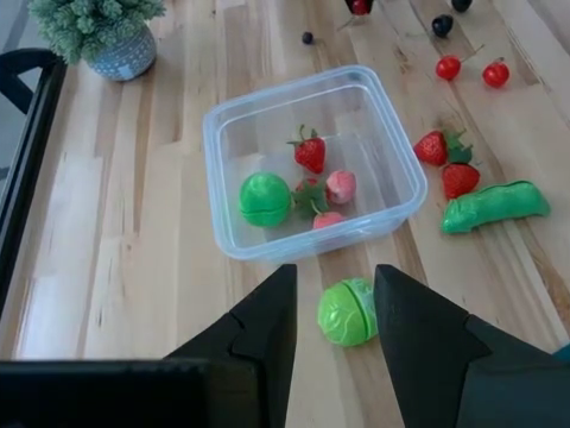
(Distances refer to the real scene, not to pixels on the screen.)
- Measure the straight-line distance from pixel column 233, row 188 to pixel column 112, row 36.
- approximately 24.2 cm
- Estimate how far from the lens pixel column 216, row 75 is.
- approximately 52.1 cm
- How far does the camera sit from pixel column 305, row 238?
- approximately 30.6 cm
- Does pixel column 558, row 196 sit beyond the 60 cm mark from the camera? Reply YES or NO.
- NO
